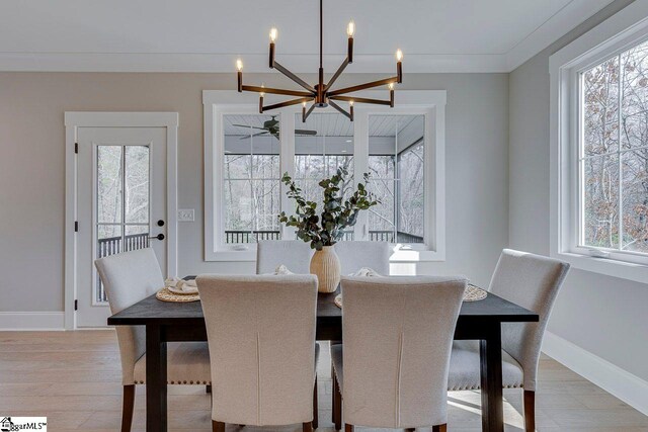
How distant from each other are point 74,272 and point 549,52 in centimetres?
460

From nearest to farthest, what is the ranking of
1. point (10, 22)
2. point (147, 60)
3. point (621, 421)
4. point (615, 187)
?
1. point (621, 421)
2. point (615, 187)
3. point (10, 22)
4. point (147, 60)

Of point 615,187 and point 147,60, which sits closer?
point 615,187

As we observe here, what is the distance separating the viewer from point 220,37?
312 centimetres

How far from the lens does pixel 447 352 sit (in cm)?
139

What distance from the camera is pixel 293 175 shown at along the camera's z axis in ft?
12.0

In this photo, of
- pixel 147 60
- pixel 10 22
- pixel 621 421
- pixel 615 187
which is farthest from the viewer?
pixel 147 60

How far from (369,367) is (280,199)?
8.03 ft

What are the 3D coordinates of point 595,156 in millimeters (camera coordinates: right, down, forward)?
(1896, -417, 2609)

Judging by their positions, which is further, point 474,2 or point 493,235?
point 493,235

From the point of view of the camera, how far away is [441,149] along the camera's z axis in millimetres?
3605

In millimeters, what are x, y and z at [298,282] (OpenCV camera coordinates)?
(-92, 238, 1333)

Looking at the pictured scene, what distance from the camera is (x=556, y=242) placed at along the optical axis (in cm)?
290

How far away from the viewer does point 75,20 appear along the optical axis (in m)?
2.84

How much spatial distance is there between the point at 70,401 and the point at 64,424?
0.28m

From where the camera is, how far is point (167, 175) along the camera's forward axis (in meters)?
3.54

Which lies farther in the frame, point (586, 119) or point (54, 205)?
point (54, 205)

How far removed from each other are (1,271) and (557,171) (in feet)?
16.3

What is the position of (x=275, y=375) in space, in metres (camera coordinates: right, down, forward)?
(-0.18, 0.61, 1.42)

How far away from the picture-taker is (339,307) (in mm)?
1655

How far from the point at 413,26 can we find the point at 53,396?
3578 mm

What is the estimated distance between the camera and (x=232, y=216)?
370cm

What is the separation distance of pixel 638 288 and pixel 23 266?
15.9 feet
